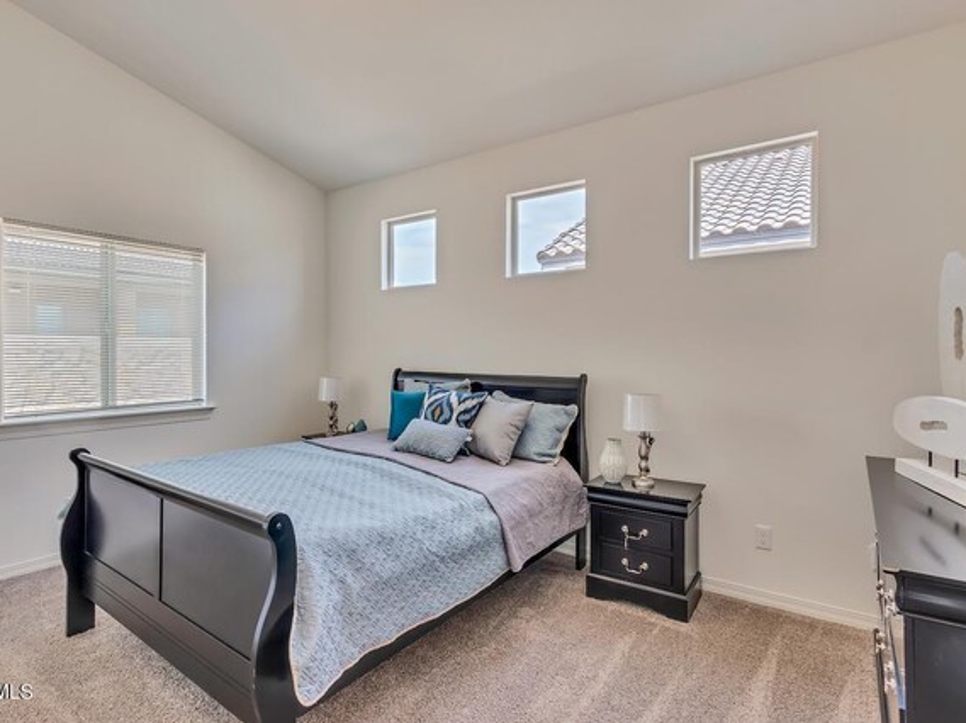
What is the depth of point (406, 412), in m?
3.707
